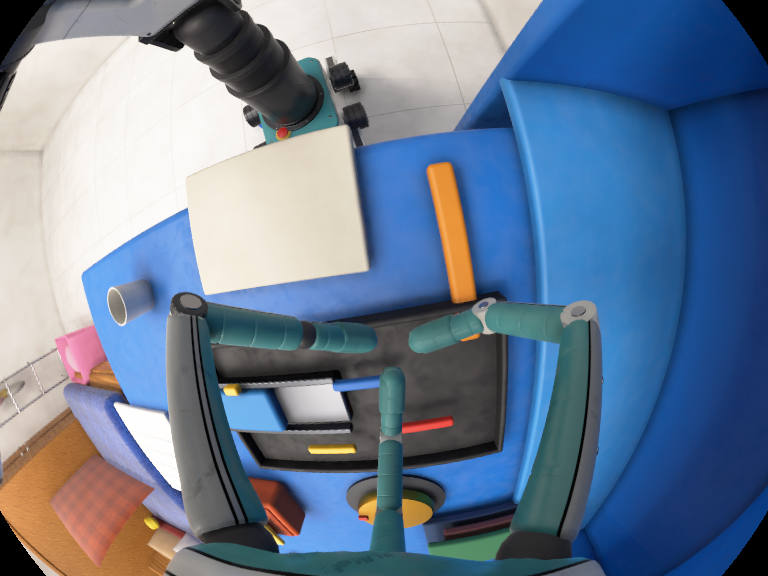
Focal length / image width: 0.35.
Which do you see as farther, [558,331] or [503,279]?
[503,279]

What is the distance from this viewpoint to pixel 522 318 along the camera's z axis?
0.314 ft

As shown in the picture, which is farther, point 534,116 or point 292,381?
point 292,381

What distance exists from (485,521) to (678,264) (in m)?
0.74

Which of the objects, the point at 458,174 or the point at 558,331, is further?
the point at 458,174

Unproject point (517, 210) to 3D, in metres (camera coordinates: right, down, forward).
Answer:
(0.190, -0.111, 0.338)

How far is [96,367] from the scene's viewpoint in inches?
49.53

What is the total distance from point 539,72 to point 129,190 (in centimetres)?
203.8

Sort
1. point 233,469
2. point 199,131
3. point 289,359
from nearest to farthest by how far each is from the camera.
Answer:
point 233,469
point 289,359
point 199,131

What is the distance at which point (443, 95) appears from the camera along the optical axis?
3.034 ft

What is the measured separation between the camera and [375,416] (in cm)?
42.7

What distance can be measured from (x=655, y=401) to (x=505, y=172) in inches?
27.65

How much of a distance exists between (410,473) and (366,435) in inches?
6.28

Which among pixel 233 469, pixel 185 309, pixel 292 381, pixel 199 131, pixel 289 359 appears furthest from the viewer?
pixel 199 131

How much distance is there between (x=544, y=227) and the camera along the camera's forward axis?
314 mm

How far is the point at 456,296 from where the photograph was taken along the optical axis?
35.2cm

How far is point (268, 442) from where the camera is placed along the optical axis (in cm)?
46.5

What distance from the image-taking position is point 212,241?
34.5cm

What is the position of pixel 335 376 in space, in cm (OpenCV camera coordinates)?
(-7.2, 13.2, 37.9)

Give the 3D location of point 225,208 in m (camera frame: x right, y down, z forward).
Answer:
(-0.231, -0.116, 0.332)

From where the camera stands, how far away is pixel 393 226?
1.162 feet

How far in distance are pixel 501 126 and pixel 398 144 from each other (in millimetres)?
330

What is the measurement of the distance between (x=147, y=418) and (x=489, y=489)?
3.098ft
